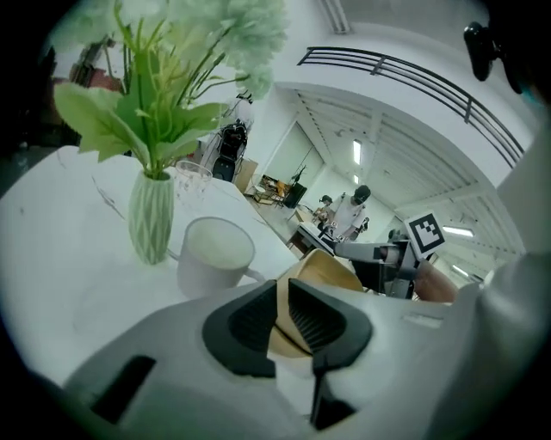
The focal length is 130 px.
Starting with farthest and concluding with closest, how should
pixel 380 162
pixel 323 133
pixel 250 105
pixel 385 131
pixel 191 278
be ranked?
pixel 323 133 > pixel 380 162 > pixel 385 131 > pixel 250 105 > pixel 191 278

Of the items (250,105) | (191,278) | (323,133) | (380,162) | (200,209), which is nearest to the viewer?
(191,278)

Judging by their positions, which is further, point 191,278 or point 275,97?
point 275,97

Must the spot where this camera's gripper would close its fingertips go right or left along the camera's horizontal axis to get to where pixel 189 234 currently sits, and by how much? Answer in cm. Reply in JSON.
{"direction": "left", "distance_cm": 9.5}

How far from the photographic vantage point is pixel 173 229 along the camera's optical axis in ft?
0.66

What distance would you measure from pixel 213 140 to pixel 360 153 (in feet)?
9.94

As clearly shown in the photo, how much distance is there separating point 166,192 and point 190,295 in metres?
0.12

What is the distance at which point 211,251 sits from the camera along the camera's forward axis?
110 mm

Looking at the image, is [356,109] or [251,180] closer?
[356,109]

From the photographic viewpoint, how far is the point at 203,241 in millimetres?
114

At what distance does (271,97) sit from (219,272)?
324.4 centimetres

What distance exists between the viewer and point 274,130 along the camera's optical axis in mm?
2789

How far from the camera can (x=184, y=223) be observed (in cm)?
23.0

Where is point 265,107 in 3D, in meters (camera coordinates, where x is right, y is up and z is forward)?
(-0.297, 2.267, 2.239)

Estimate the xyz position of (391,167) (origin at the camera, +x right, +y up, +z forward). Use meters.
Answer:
(2.860, 1.265, 2.616)

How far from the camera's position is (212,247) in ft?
0.38

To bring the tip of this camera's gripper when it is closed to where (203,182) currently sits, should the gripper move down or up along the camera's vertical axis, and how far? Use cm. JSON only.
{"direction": "up", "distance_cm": 13.1}

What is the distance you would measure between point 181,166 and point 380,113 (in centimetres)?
242.4

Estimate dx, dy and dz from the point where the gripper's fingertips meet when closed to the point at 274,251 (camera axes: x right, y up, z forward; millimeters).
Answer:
(-23, -39, 224)

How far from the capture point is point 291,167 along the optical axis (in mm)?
4411

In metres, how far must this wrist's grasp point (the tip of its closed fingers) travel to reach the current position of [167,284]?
0.16

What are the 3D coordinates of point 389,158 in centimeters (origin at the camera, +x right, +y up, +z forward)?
(258.3, 136.4, 237.3)

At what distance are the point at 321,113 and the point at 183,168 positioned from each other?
3.63m

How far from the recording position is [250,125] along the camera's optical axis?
4.945ft

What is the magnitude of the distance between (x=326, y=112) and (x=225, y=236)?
3.53m

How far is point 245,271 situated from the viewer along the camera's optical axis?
13.3cm

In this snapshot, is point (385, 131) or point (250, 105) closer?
point (250, 105)
